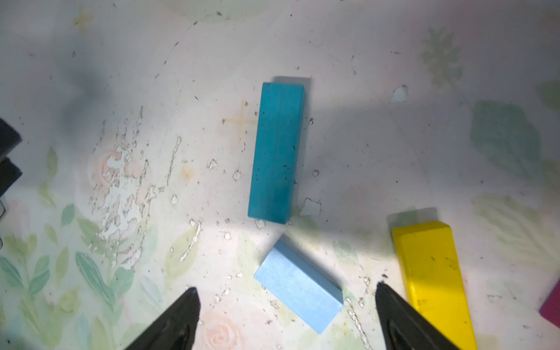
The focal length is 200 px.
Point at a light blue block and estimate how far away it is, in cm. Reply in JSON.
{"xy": [298, 288], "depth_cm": 14.1}
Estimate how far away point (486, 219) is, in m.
0.123
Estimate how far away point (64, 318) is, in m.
0.213
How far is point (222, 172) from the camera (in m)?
0.164
